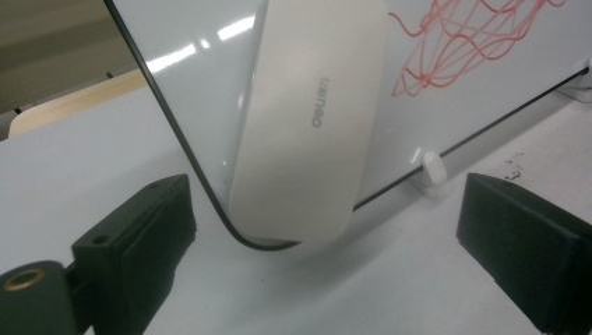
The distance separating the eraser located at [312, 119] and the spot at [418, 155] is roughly 3.6 inches.
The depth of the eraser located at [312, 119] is 5.3 inches.
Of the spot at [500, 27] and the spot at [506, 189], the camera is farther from the spot at [500, 27].
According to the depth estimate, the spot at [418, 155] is 7.6 inches from the camera.
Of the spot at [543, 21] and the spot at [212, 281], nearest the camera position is the spot at [212, 281].
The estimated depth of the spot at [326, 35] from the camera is 5.4 inches.
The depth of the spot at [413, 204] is 8.2 inches.
